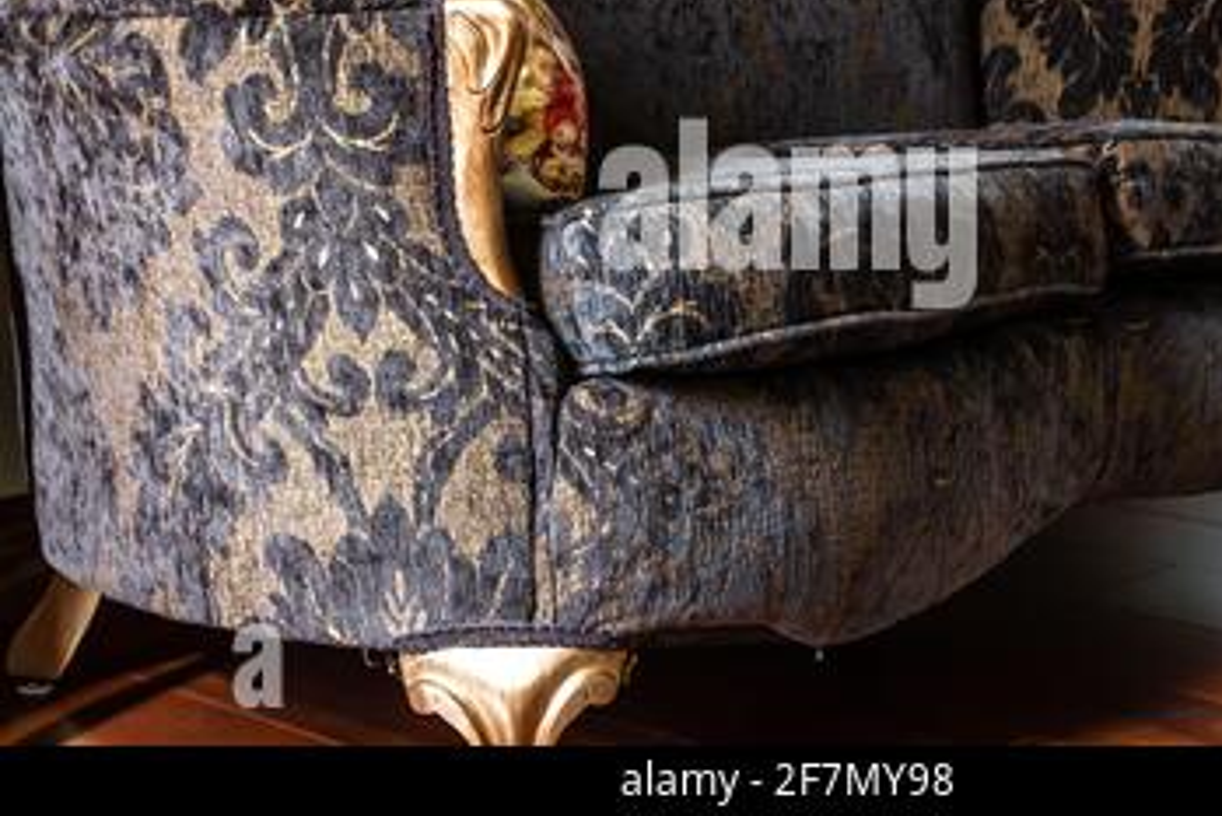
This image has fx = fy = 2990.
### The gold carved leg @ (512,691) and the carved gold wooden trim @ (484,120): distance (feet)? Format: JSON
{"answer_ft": 1.5}

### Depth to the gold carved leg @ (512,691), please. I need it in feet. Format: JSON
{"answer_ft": 8.1}

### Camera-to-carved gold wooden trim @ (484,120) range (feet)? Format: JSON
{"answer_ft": 7.9}

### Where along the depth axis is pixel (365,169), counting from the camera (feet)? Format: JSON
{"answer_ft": 7.9}

